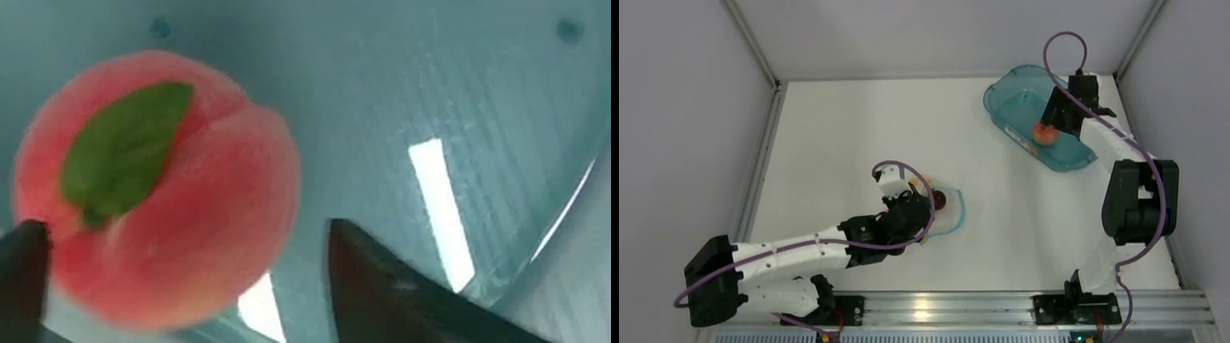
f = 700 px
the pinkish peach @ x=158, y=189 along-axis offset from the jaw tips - 1.1 centimeters
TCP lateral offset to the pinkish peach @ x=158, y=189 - 0.6 centimeters to the left
